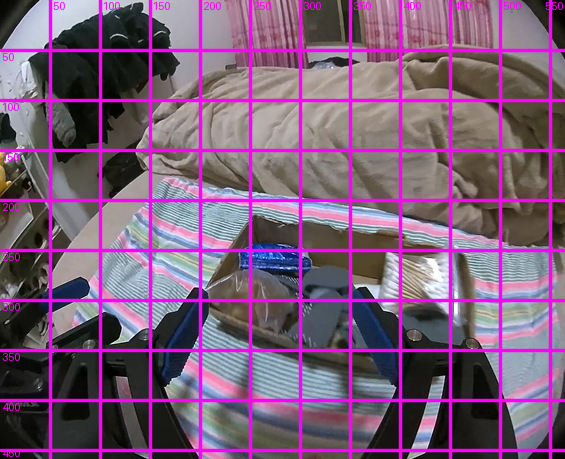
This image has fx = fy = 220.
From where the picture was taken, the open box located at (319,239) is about 0.249 metres away.
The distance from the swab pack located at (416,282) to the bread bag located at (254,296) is 0.146 metres.
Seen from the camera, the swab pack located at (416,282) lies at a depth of 0.171 metres.
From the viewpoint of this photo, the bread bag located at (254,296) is 0.182 metres away.
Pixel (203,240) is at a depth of 0.334 metres.
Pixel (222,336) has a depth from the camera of 0.221 metres.
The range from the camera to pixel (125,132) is 1.318 metres.
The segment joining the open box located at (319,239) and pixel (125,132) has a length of 1.849 metres.
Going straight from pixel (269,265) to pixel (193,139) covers 0.398 metres.
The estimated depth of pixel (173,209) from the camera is 0.369 metres.
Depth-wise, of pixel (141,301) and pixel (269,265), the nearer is pixel (269,265).
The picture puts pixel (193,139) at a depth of 0.461 metres.
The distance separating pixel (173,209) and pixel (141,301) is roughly 0.175 metres.
